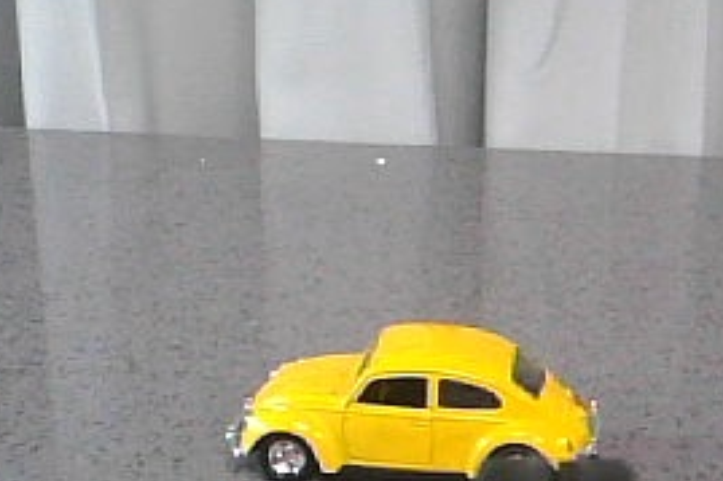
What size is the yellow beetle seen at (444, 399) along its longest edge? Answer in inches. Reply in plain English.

At its longest, the yellow beetle seen at (444, 399) measures roughly 3.9 inches.

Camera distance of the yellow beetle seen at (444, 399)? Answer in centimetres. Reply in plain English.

The camera is separated from the yellow beetle seen at (444, 399) by 39.0 centimetres.

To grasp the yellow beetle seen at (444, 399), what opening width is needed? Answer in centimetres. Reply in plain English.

To grasp the yellow beetle seen at (444, 399), the gripper must open about 4.4 centimetres.

